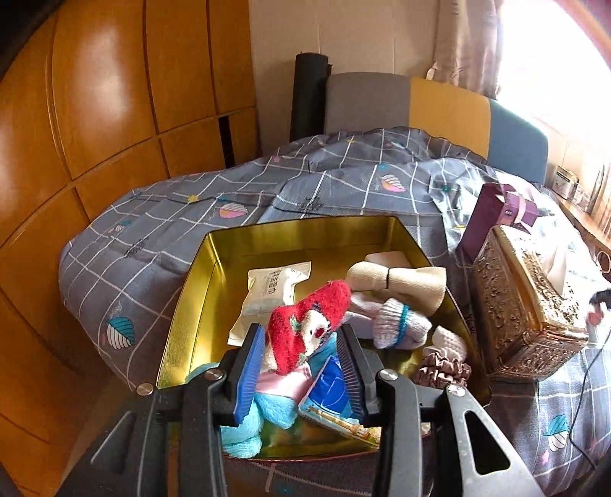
Check whether the camera can see a gold tin. Answer in JSON.
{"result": true}
